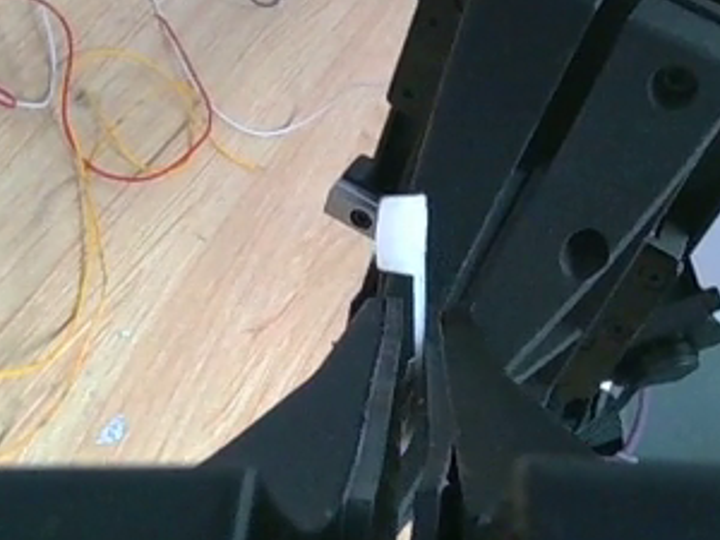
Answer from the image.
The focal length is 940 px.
Say how far the point at <207, 241> is from the point at <231, 25>. Use cm. 15.7 centimeters.
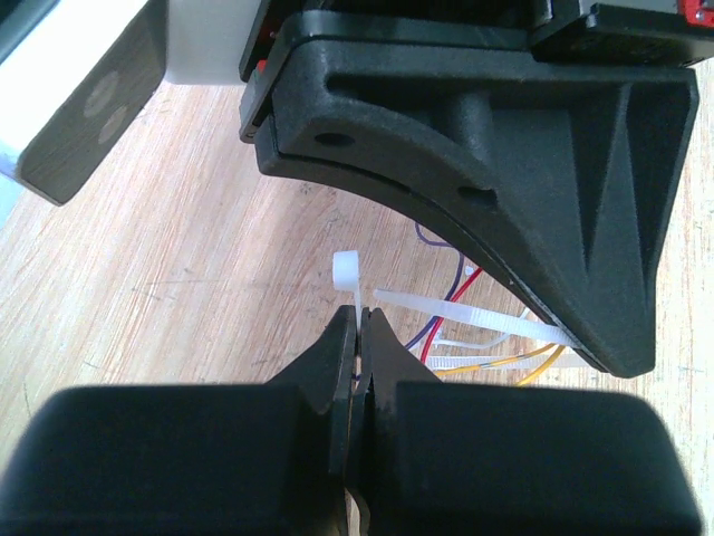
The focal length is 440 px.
Say how far the point at <578, 455> is from the point at <551, 170>. Use cm. 8.6 centimeters.
